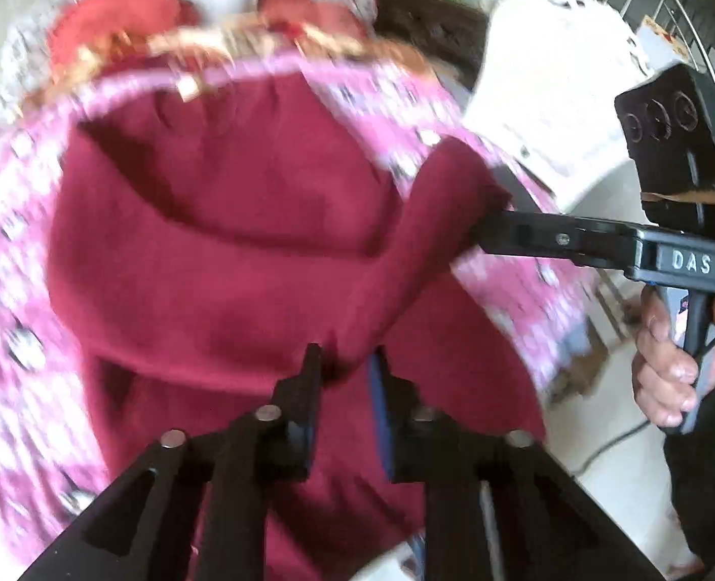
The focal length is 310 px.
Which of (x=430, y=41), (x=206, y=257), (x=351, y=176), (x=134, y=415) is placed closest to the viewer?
(x=134, y=415)

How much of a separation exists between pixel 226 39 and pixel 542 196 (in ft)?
2.13

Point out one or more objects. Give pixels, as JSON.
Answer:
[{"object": "dark red garment", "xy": [226, 232]}]

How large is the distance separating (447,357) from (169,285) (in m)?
0.22

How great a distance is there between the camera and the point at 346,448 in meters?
0.19

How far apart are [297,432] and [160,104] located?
0.37 m

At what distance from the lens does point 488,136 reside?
28.28 inches

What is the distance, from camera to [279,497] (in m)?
0.15

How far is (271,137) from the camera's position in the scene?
1.011 ft

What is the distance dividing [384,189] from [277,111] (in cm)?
15.9

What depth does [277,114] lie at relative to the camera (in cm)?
31.5

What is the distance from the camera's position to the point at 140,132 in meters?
0.24

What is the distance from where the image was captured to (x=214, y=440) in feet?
0.23

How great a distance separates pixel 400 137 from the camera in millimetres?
407

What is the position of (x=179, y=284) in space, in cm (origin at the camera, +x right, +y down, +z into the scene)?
(-11.9, -0.4, 18.5)

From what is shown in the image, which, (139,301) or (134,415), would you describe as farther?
(139,301)

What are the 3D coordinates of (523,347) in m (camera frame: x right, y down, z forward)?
(0.161, 0.056, 0.270)

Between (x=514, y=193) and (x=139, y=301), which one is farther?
(x=514, y=193)
